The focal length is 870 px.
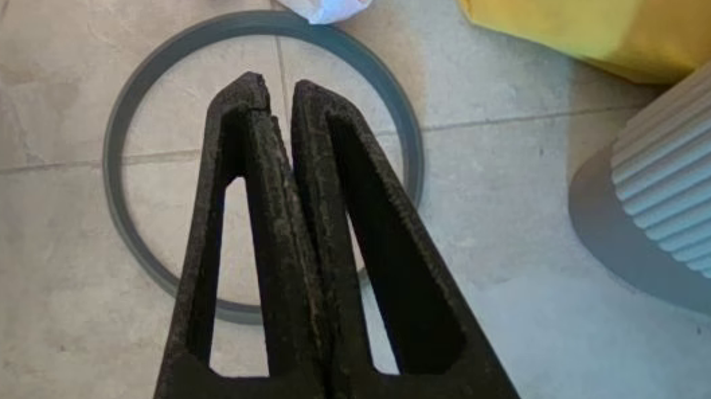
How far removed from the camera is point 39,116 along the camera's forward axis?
670mm

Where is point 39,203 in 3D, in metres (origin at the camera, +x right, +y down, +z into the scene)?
(-0.252, 0.004, 0.656)

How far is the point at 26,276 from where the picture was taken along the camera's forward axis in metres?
0.643

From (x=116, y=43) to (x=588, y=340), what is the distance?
446mm

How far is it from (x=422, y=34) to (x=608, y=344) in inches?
11.28

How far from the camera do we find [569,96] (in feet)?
2.407

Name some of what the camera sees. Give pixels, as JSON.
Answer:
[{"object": "hoop", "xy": [163, 59]}]

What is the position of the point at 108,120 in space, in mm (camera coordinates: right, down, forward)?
(-203, -65, 678)

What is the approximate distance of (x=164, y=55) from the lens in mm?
691

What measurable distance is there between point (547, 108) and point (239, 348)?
319mm

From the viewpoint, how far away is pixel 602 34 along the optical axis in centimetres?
63.9

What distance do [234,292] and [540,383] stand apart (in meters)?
0.243

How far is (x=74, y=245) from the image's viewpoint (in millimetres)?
653

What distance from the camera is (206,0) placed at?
2.327 feet

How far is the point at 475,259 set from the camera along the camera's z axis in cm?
69.4
